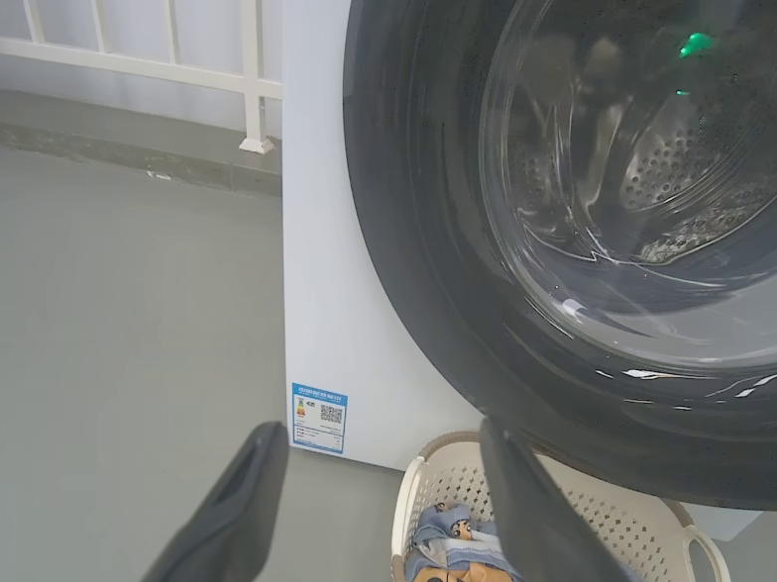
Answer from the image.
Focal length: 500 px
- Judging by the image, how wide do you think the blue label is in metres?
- around 0.065 metres
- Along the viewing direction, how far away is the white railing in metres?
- around 1.167 metres
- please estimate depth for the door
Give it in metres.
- around 0.428 metres
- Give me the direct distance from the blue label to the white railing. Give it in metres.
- around 1.217 metres
